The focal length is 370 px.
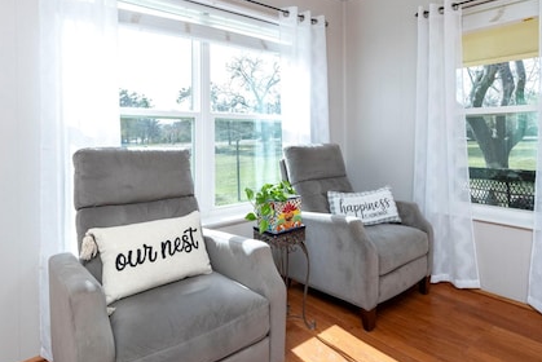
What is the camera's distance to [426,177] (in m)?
2.68

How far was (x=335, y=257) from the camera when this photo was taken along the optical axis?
2.27 meters

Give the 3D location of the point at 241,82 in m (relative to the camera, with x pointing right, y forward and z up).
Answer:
(-0.22, 2.74, 0.76)

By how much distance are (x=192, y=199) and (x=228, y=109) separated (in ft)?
2.93

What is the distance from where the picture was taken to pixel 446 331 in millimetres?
2098

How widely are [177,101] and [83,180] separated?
91 cm

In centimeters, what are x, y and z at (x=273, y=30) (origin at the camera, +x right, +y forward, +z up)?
(3, 279, 119)

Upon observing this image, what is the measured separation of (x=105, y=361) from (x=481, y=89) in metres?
2.66

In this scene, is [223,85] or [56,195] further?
[223,85]

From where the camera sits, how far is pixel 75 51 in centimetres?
190

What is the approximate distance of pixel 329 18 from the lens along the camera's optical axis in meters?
3.16

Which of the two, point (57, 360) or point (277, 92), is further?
point (277, 92)

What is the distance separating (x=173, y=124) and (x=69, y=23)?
820 millimetres

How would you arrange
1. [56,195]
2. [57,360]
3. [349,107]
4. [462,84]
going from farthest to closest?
[349,107] > [462,84] > [56,195] > [57,360]

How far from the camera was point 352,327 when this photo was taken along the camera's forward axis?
2204 mm

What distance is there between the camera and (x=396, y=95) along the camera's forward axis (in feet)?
9.58

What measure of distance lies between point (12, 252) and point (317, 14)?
2.69m

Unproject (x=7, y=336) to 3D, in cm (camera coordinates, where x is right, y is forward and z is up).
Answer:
(-125, 195, -73)

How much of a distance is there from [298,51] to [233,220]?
1401mm

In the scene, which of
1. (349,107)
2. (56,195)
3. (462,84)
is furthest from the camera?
(349,107)

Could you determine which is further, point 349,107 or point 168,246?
point 349,107

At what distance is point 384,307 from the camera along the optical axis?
7.98 ft

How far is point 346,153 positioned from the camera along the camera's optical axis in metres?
3.44
